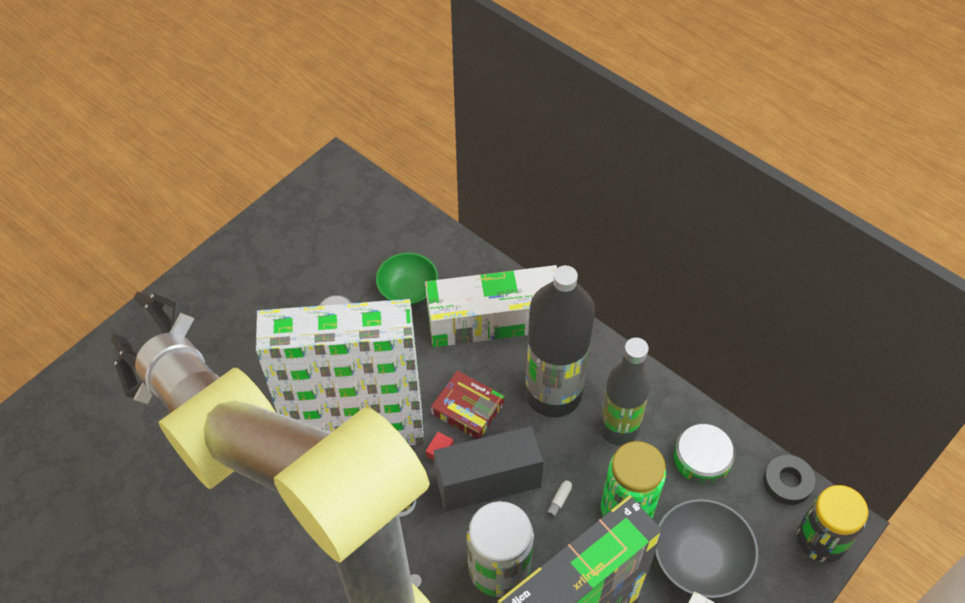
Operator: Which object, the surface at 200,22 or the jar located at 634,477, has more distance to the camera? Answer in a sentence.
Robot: The surface at 200,22 is deeper.
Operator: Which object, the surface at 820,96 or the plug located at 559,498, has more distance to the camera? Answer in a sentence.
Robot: The surface at 820,96 is deeper.
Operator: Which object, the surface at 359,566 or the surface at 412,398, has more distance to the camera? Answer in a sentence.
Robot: The surface at 412,398 is deeper.
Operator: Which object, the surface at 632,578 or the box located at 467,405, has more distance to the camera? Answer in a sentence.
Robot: The box located at 467,405 is deeper.
